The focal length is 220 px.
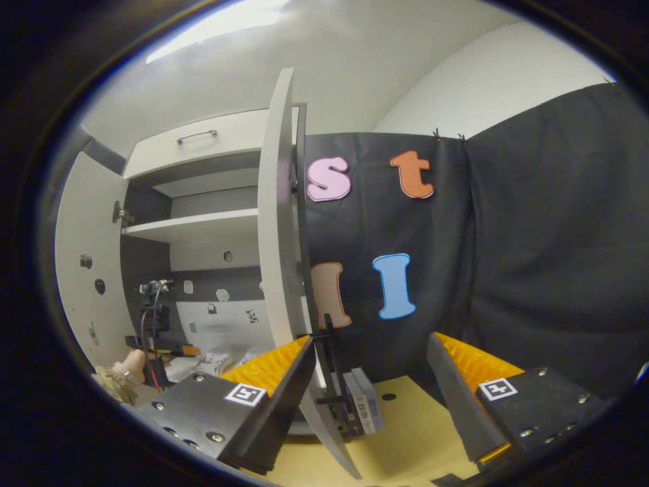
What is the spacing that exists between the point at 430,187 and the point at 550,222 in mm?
574

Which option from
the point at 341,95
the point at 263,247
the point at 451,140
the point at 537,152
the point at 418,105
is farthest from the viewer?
the point at 341,95

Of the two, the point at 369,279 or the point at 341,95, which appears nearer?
the point at 369,279

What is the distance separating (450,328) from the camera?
0.816 metres

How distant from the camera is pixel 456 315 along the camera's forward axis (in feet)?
2.689

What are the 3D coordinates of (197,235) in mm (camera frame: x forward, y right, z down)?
(585, -391, -29)

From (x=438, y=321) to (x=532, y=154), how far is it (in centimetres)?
94.6

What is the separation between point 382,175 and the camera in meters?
0.923

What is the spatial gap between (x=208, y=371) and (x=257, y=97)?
2.165 meters

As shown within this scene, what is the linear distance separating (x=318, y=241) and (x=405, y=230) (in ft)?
1.220

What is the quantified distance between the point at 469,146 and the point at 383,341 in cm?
120.5

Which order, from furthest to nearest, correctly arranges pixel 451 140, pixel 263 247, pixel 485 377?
pixel 451 140, pixel 263 247, pixel 485 377

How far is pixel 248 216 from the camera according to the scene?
17.28 inches

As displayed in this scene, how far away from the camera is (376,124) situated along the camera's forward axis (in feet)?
8.016

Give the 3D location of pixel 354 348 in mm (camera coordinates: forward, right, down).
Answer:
(850, 113, 524)

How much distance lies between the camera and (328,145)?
0.980m

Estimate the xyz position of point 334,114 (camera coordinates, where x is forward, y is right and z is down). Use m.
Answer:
(2.229, 0.039, -1.774)

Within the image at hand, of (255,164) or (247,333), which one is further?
(247,333)

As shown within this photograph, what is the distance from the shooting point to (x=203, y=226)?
470mm

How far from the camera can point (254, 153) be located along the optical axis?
447 millimetres

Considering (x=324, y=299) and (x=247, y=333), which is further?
(x=324, y=299)

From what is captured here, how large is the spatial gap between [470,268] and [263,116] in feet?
3.427

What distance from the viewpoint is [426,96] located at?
1351 mm
